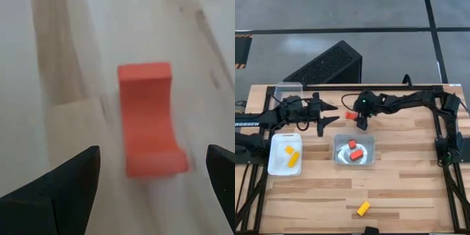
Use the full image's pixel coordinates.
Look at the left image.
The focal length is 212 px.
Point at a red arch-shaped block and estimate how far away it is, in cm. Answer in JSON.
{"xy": [147, 117], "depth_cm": 11.9}
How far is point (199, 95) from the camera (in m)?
0.140
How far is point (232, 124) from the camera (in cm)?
13.4
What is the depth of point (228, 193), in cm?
8.4
